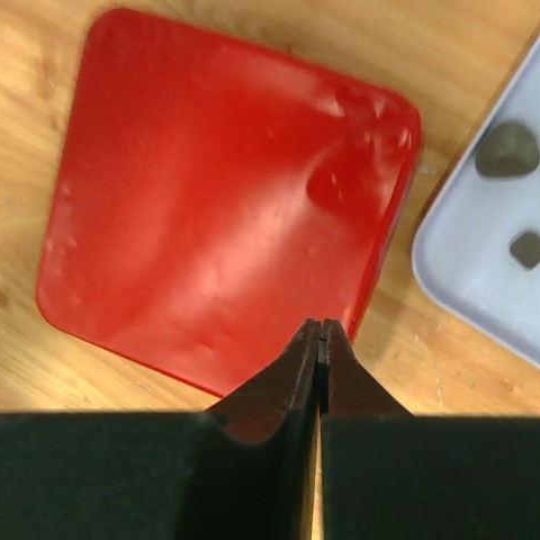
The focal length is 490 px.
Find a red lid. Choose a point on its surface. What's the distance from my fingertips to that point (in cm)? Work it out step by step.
Where the fingertips would meet: pixel (322, 331), depth ≈ 14.9 cm
Red lid: pixel (239, 154), depth ≈ 24.2 cm
Ahead = object depth - fingertip depth = 24.2 - 14.9 = 9.3 cm
Right of the fingertips ≈ -4.5 cm
Down from the fingertips ≈ -7.6 cm
Straight-line distance = sqrt(ahead^2 + right^2 + down^2) = sqrt(9.3^2 + (-4.5)^2 + (-7.6)^2) = 12.8 cm
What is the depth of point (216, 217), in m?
0.25
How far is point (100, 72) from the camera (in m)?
0.25
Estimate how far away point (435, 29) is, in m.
0.28
